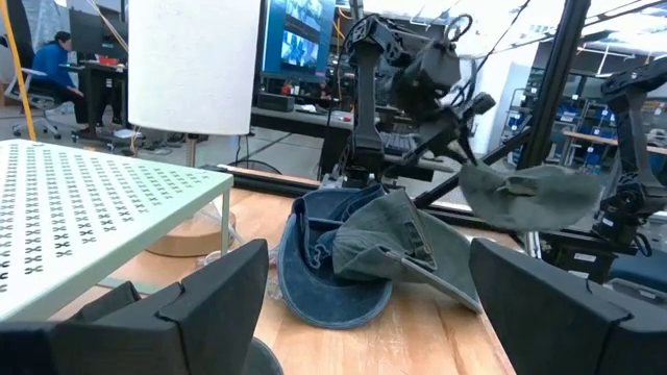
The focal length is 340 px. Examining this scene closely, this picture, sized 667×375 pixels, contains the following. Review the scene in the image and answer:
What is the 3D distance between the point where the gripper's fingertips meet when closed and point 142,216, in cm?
17.9

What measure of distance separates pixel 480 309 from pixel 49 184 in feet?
1.52

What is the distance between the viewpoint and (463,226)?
0.78 m

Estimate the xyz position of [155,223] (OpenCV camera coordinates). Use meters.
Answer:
(-0.117, 0.021, 0.218)

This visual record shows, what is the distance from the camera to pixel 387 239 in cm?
49.9

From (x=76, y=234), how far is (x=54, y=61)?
4641 millimetres

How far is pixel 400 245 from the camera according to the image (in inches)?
19.51

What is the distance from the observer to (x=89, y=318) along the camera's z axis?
10.79 inches

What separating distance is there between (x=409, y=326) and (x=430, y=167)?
81.1cm

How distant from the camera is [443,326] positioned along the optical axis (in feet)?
1.30

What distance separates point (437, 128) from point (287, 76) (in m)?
0.93

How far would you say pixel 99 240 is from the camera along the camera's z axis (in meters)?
0.18

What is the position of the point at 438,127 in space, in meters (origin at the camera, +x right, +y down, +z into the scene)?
(0.161, -0.100, 0.533)

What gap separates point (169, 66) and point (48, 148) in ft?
0.51

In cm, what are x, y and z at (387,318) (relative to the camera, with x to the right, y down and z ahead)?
(6.0, 15.0, 39.7)

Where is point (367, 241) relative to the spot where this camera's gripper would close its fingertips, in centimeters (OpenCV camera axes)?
(3.3, 5.1, 36.3)

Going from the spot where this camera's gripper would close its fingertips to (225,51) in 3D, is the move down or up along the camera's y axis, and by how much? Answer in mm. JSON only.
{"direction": "up", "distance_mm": 195}

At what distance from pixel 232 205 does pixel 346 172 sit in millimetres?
264

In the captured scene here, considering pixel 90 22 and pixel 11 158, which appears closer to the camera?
pixel 11 158

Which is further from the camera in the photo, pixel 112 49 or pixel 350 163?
pixel 112 49

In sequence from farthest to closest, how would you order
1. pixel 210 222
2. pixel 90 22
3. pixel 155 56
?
1. pixel 90 22
2. pixel 210 222
3. pixel 155 56

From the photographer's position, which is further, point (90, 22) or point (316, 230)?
point (90, 22)

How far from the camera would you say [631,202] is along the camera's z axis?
2.421 feet

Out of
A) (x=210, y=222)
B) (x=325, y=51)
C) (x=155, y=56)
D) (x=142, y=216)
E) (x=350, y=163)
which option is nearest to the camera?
(x=142, y=216)

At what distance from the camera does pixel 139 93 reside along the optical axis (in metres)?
0.41

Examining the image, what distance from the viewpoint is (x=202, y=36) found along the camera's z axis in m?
0.41

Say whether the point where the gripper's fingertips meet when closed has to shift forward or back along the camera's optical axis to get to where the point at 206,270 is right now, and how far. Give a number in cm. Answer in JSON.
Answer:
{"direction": "back", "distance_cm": 2.8}
